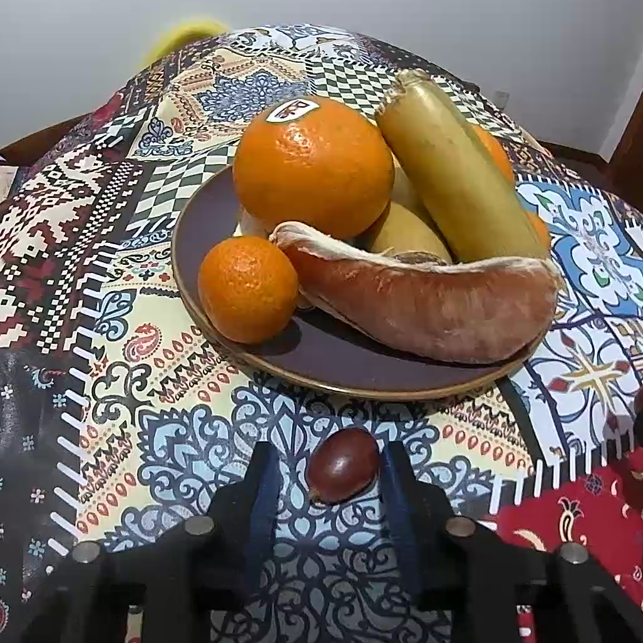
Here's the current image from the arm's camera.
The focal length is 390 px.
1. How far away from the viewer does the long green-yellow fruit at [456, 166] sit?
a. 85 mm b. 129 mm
b
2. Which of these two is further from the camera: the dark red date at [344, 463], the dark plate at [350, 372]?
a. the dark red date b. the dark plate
b
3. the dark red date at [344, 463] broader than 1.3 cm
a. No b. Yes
b
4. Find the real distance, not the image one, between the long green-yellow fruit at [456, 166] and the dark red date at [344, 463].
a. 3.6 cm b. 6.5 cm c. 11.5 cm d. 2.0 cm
c
